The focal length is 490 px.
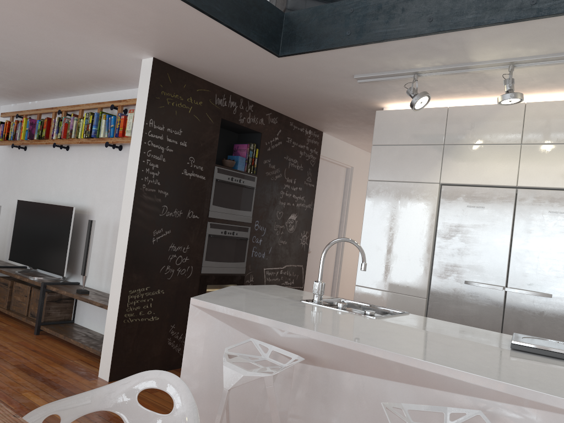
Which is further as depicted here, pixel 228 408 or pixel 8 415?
pixel 228 408

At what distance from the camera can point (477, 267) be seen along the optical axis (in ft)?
11.9

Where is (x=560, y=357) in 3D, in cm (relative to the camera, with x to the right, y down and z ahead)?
(118, 62, 206)

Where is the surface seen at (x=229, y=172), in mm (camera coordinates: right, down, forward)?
(-488, -360, 4530)

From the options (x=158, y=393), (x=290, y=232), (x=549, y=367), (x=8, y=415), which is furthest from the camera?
(x=290, y=232)

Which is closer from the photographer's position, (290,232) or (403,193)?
(403,193)

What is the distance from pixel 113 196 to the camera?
484 cm

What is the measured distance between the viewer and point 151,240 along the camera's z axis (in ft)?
12.8

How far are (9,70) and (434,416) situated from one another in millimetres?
4810

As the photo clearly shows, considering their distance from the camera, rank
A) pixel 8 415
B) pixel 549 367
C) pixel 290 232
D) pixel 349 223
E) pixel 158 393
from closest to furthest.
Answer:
pixel 8 415 < pixel 549 367 < pixel 158 393 < pixel 290 232 < pixel 349 223

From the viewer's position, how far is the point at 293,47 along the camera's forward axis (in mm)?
3326

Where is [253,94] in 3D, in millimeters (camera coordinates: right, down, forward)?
(-261, -1075, 4487)

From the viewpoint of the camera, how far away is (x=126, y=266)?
3735mm

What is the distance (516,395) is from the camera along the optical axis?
167 centimetres

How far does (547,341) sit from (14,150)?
6.29 m

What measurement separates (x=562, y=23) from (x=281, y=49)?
170 cm

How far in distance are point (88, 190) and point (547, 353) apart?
14.6 feet

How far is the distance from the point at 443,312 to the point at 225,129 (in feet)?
8.76

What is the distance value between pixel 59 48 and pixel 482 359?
12.2 feet

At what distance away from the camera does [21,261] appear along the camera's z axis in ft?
17.8

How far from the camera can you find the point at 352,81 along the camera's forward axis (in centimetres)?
377

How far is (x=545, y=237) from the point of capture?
3385mm

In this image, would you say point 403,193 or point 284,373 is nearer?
point 284,373
